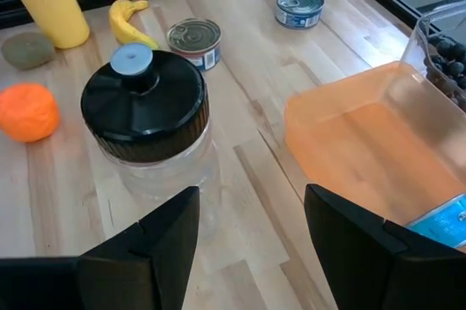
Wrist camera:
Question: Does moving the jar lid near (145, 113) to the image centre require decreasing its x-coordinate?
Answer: no

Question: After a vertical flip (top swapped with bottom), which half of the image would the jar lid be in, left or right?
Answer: left

